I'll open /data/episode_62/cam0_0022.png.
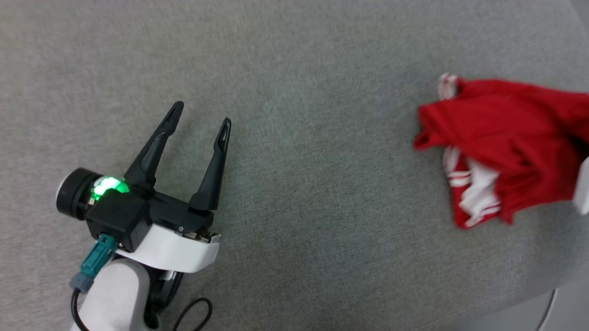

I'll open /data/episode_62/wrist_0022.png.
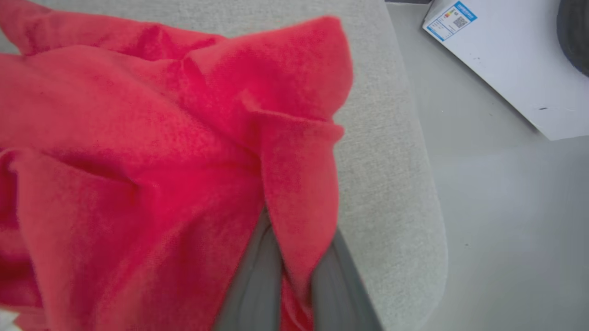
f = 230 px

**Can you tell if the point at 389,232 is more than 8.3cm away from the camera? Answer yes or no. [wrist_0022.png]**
yes

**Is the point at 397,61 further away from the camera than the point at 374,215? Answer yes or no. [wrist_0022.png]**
yes

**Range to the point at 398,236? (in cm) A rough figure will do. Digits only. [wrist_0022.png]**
17

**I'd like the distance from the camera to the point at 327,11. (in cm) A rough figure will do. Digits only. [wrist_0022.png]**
18

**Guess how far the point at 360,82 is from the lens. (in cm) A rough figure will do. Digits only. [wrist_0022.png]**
18

